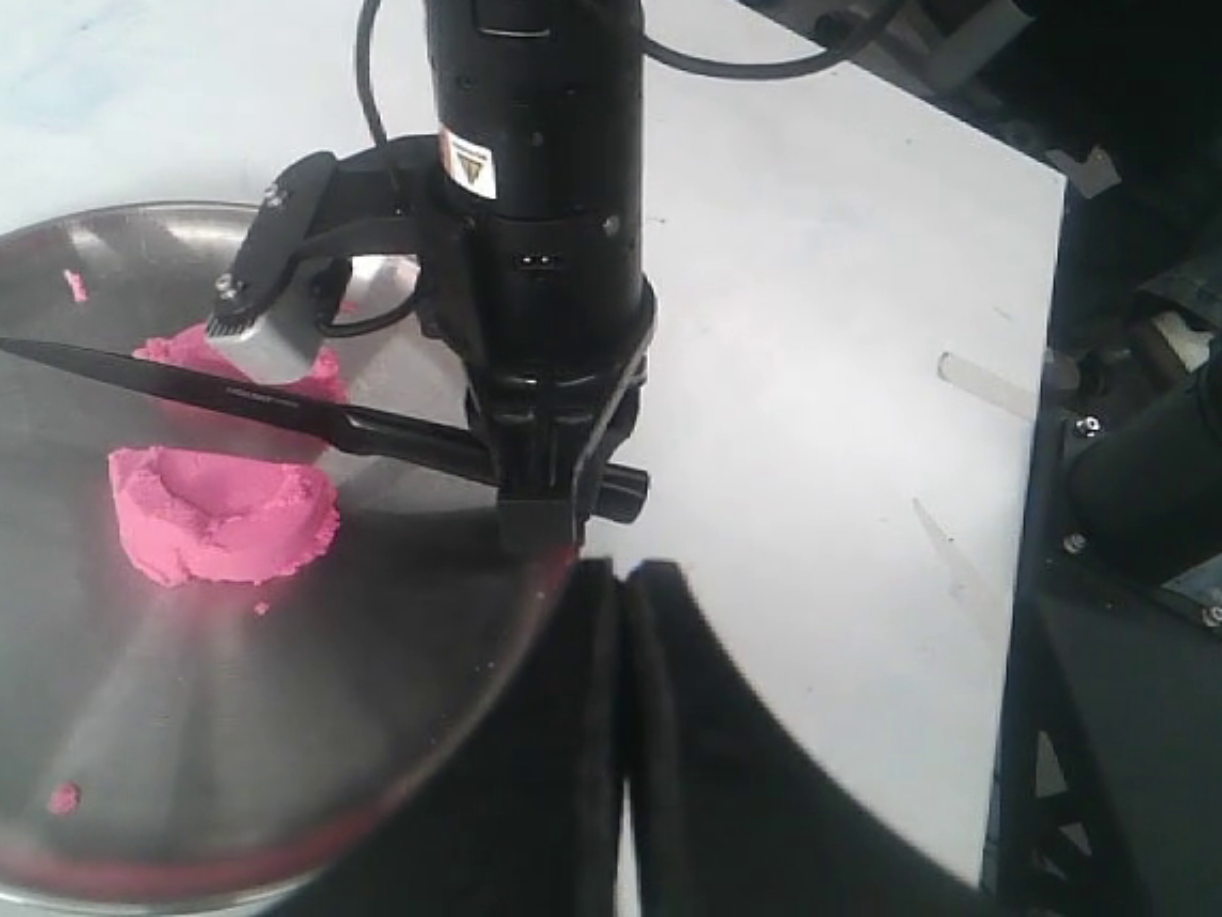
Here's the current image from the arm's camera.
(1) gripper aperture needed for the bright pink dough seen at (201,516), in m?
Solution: 0.040
